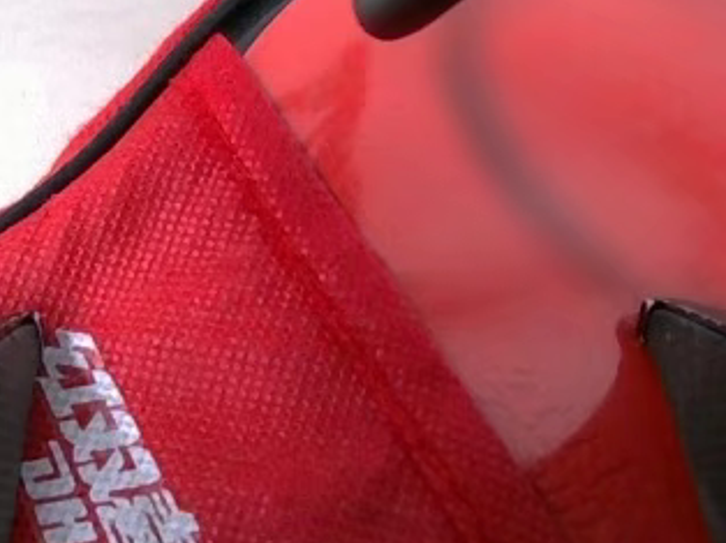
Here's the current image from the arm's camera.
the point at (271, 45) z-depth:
128 millimeters.
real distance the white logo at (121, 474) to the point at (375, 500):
26 millimeters.
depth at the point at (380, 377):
98 millimeters.
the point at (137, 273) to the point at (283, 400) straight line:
24 millimeters.
